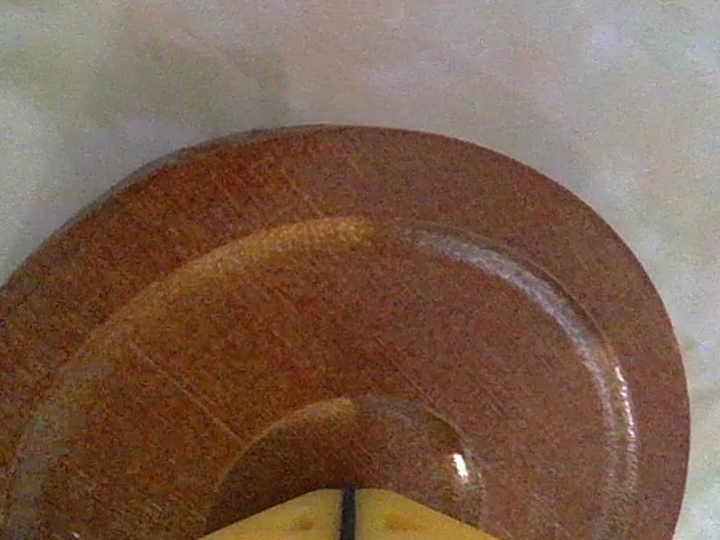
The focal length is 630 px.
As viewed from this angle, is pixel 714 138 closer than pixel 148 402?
No

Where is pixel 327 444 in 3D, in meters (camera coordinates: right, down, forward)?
(-0.004, 0.024, 0.085)

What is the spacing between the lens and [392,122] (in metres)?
0.085

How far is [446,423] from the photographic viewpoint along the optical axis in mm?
89

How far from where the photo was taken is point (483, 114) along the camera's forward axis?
0.290 feet

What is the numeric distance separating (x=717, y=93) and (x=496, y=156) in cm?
4.4

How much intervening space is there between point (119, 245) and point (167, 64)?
0.023 metres

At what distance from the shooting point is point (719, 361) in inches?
4.37

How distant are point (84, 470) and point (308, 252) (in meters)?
0.039

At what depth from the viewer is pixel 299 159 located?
7.4 centimetres

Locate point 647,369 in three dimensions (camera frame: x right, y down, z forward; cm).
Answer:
(4.4, 1.5, 9.6)

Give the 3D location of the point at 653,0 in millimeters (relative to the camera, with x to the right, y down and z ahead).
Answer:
(42, -39, 92)

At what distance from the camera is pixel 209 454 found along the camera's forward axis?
0.080m

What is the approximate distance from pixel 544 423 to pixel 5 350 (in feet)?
0.239

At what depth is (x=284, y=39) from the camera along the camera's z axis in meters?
0.079

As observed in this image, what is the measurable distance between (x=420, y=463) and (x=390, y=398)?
0.012 meters

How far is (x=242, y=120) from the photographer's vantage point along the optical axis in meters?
0.080

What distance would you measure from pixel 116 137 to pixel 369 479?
5.7cm

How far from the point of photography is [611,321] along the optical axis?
0.303 ft
